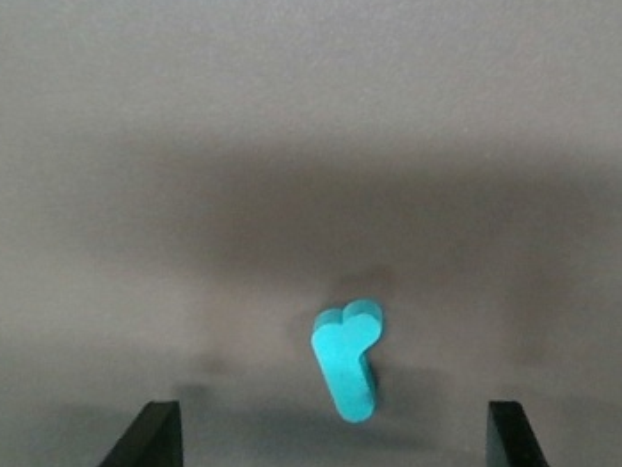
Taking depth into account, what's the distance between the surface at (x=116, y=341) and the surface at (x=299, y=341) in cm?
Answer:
4.3 cm.
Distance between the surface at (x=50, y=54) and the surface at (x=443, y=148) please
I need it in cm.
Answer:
8.8 cm.
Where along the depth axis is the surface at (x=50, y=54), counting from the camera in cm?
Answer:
15.2 cm.
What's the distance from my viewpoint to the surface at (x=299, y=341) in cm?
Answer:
16.7 cm.
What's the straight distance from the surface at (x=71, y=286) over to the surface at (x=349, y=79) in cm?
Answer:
8.1 cm.
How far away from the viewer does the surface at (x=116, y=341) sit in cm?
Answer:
17.0 cm.
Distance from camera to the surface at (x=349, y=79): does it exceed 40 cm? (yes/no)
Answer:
No.
